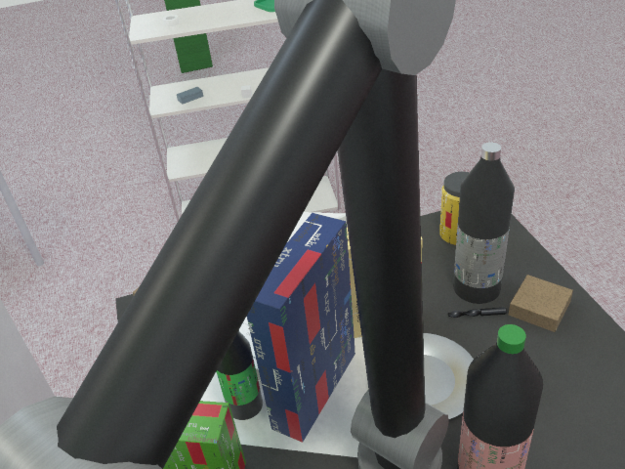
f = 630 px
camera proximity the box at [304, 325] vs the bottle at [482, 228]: the box
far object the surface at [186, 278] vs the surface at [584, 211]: the surface at [584, 211]
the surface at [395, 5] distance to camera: 16 inches
